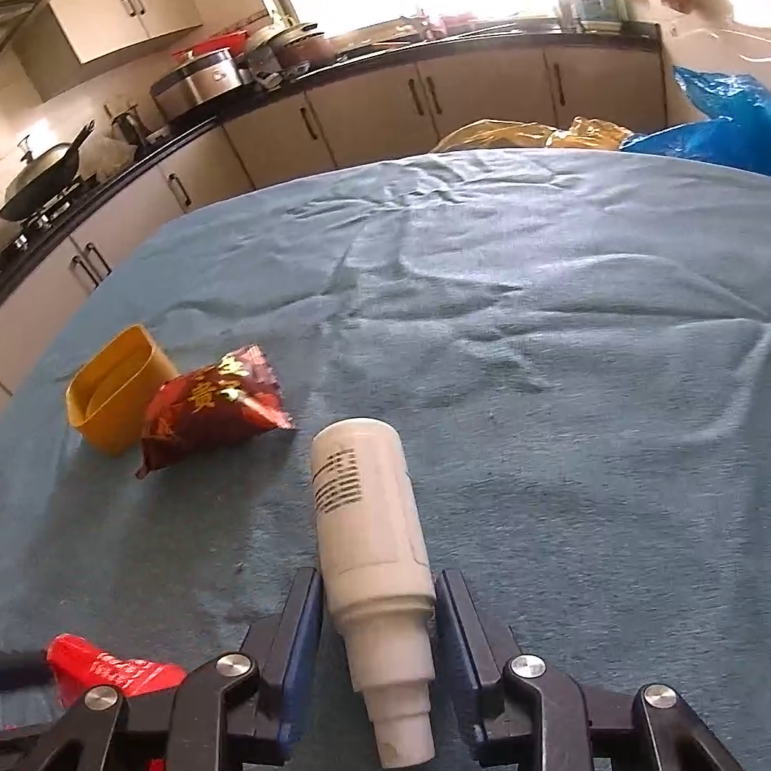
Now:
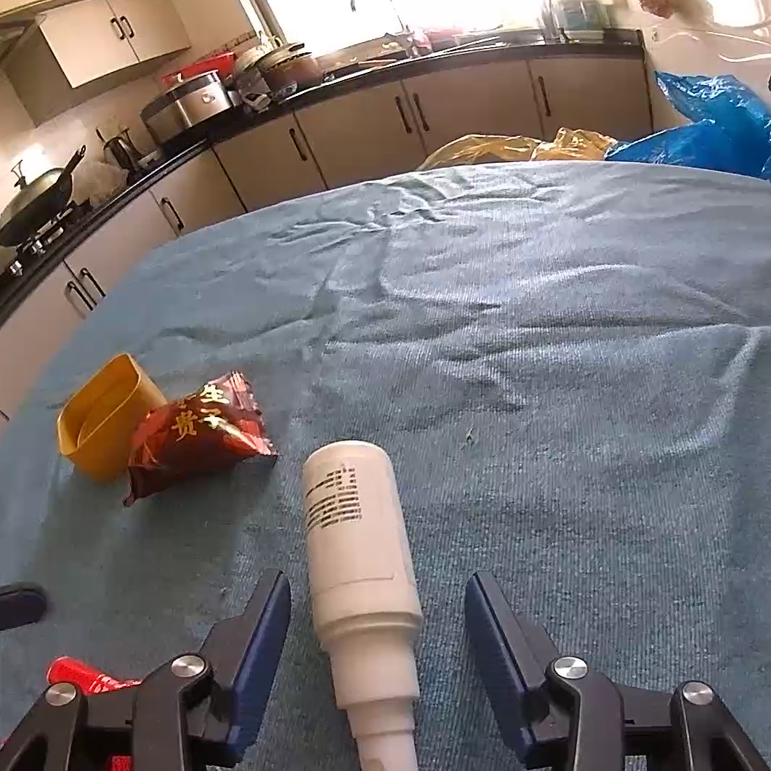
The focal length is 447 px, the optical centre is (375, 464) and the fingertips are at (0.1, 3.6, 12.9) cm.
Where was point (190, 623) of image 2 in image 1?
[202, 598]
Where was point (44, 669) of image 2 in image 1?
[46, 645]
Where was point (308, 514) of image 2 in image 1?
[316, 496]
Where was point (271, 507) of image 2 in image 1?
[290, 482]
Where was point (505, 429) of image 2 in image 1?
[527, 410]
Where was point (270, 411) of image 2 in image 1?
[289, 385]
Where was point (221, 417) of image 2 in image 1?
[241, 389]
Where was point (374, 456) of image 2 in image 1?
[383, 436]
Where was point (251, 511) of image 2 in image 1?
[270, 485]
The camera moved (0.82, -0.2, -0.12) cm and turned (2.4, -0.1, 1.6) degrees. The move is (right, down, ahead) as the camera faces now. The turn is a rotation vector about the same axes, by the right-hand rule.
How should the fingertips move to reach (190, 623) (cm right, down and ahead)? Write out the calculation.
In image 1: (202, 598)
Lens distortion: too large to triangulate
Depth ~ 14.9 cm
Right of the camera ~ -6.9 cm
Down from the camera ~ 5.9 cm
From the fingertips = (right, down, depth) - fingertips = (-6.9, 5.9, 14.9) - (0.1, 3.6, 12.9) = (-7.0, 2.3, 2.0) cm
Between the fingers? no
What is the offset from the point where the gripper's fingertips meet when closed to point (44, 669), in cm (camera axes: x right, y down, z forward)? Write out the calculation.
In image 1: (46, 645)
Lens distortion: too large to triangulate
Depth ~ 15.5 cm
Right of the camera ~ -16.0 cm
Down from the camera ~ 9.9 cm
From the fingertips = (right, down, depth) - fingertips = (-16.0, 9.9, 15.5) - (0.1, 3.6, 12.9) = (-16.1, 6.3, 2.6) cm
Between the fingers? no
